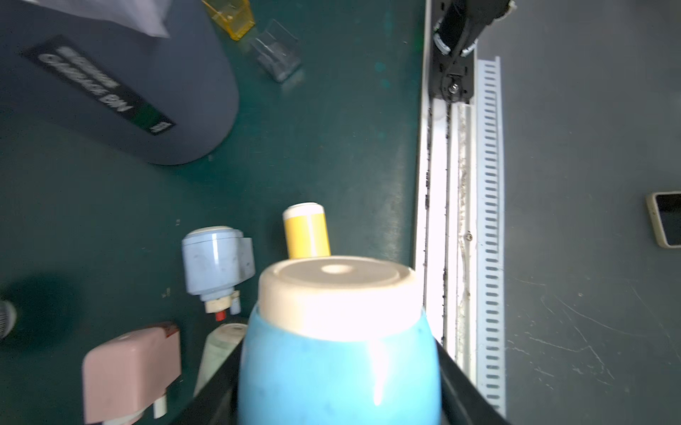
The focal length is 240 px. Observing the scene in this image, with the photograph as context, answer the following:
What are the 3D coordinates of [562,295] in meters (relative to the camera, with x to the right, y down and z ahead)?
(0.319, 0.120, 0.336)

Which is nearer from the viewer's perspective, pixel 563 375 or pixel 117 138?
pixel 117 138

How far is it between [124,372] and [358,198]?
317mm

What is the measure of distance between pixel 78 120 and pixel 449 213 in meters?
0.427

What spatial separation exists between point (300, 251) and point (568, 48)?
1.788 ft

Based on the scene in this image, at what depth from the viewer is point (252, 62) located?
1.253 feet

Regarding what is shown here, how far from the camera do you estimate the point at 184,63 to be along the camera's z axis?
228mm

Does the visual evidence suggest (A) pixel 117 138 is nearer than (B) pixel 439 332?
Yes

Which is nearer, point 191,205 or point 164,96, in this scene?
point 164,96

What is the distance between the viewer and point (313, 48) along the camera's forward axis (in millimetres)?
390

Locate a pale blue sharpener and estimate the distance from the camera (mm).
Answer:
(217, 257), 250 mm

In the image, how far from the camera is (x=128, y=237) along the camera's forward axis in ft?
1.082

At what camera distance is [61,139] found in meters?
0.349

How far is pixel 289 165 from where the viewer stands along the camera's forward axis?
35.5 cm

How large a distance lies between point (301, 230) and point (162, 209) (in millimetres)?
223

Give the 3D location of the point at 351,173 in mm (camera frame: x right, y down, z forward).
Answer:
(23, -45, 358)

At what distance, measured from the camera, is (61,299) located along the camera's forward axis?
314 mm

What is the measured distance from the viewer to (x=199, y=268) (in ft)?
0.802
